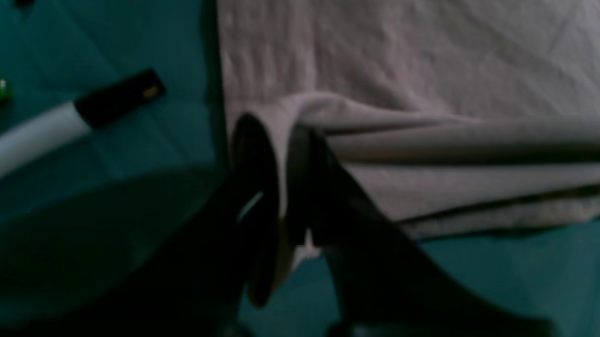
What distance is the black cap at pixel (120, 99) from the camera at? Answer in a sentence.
The distance from the camera to the black cap at pixel (120, 99) is 14.1 cm.

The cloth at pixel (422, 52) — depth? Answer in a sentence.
Looking through the camera, the cloth at pixel (422, 52) is about 17.6 cm away.

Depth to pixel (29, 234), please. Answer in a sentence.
The distance from the camera to pixel (29, 234) is 13.1 cm.

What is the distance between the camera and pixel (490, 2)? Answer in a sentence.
The z-distance from the camera to pixel (490, 2) is 18.7 cm.

